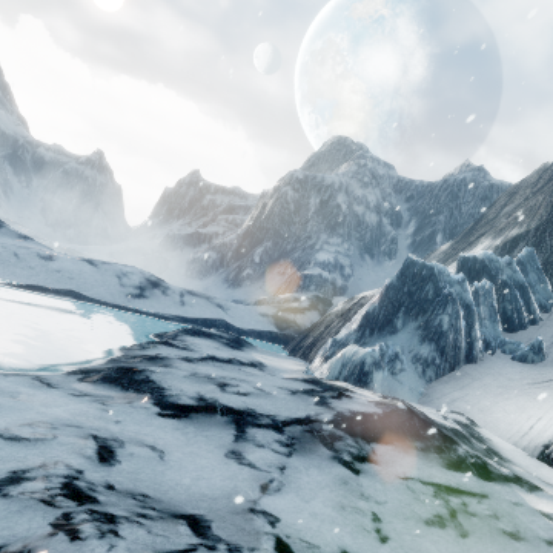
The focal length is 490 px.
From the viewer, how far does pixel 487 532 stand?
8267 millimetres

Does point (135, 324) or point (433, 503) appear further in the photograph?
point (135, 324)

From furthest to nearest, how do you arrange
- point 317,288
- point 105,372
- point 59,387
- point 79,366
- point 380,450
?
point 317,288 → point 79,366 → point 105,372 → point 59,387 → point 380,450

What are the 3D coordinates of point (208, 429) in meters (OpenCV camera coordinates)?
(-1.46, 3.31, 10.41)

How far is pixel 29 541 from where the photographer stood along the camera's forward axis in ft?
15.2

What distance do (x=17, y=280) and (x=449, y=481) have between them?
112 ft

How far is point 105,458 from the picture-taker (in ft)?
25.0

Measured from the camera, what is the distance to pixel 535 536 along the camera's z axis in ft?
27.7

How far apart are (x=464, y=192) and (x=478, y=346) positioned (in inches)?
2175

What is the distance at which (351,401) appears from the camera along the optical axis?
13.8m

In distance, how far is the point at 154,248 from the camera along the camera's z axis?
8104cm

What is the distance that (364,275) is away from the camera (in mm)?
65714

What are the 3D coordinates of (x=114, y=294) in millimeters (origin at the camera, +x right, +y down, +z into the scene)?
(-12373, 1647, 39943)

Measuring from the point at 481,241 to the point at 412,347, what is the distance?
66.5ft

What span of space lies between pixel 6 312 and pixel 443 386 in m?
20.2

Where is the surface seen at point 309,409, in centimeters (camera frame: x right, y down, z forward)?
(87, 349, 1246)

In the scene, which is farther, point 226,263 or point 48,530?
point 226,263

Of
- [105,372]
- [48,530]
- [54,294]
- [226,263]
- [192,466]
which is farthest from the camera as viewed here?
[226,263]

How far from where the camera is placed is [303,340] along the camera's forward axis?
32.8 metres

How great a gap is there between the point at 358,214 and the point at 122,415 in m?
66.1

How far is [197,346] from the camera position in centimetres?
2293

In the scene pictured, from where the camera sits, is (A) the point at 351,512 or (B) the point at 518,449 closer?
(A) the point at 351,512

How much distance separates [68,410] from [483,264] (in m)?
29.3
